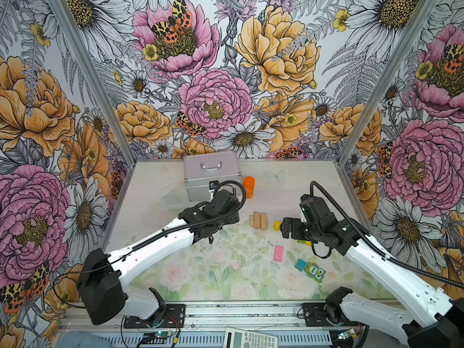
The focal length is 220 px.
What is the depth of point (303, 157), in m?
1.280
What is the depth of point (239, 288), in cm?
81.4
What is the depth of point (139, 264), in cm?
44.4
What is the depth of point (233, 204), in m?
0.609
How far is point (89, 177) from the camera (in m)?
0.899
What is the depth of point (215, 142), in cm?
118.6
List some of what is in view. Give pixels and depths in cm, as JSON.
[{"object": "teal cube block", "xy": [300, 264], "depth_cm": 86.6}, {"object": "pink rectangular block", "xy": [278, 251], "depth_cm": 90.7}]
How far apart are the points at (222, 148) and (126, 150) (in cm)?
51.5
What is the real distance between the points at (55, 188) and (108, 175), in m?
0.326
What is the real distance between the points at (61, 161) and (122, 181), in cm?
45.5
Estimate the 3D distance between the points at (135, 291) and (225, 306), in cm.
36.2
